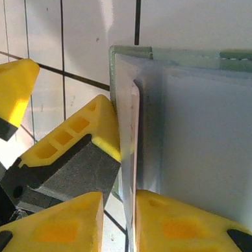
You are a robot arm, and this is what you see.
how far away is the card holder located at [228, 146] from the camera in this shot
No need to be exact.
Answer:
approx. 98 mm
lateral/vertical alignment correction for the card holder located at [228, 146]
No need to be exact.
Answer:
43 mm right, 16 mm up
